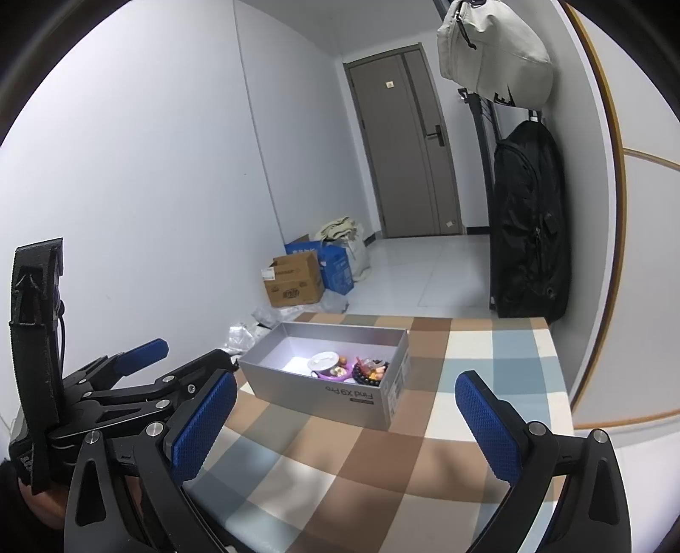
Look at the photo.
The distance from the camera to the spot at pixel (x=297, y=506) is 16.6 cm.
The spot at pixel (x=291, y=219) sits 155.8 cm from the camera.
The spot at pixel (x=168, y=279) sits 88.0 cm from the camera.
